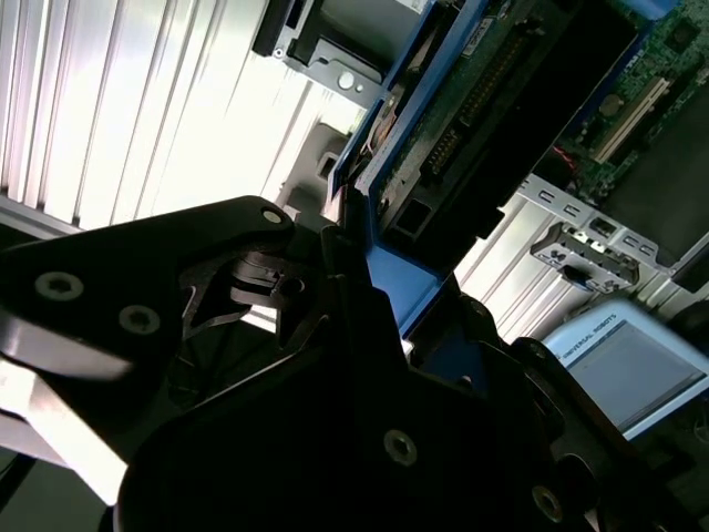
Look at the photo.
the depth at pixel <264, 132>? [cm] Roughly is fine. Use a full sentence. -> The distance between the lens and pixel <264, 132> is 45 cm.
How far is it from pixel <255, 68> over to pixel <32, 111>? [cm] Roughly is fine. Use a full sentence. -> The Euclidean distance from pixel <255, 68> to pixel <32, 111> measures 24 cm.
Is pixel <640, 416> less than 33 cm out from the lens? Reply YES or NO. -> NO
